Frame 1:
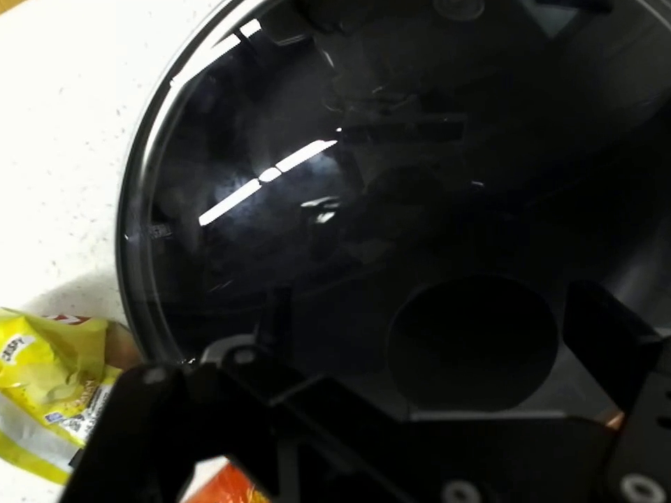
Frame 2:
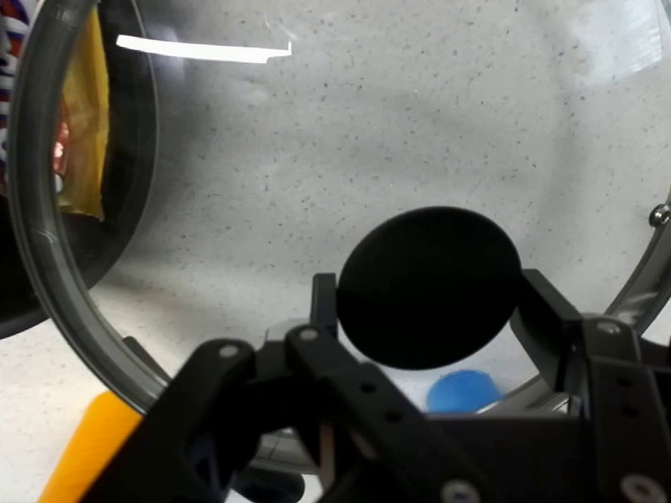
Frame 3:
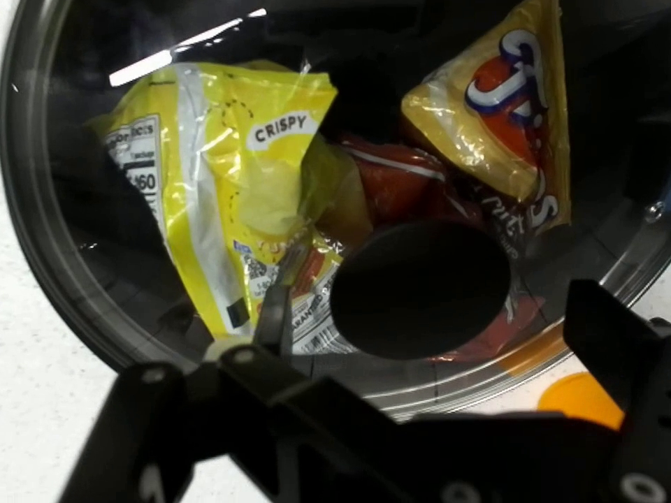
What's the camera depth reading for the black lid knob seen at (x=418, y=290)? 170 millimeters
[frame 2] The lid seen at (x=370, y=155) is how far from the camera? 302 millimeters
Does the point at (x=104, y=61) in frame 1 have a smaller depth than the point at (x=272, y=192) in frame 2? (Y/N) Y
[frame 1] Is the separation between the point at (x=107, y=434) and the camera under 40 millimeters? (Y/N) N
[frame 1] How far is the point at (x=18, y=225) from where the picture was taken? 280 millimeters
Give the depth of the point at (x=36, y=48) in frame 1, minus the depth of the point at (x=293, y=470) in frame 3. 148 millimeters
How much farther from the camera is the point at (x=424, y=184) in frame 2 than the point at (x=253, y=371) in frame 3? 206 millimeters
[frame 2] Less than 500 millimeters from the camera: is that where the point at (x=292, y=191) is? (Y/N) Y
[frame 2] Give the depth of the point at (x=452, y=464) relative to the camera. 75 millimeters
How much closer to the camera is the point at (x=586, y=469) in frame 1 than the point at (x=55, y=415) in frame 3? 244 millimeters
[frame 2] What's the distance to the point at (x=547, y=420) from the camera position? 97 millimeters
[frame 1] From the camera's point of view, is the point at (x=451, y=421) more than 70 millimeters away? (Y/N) Y
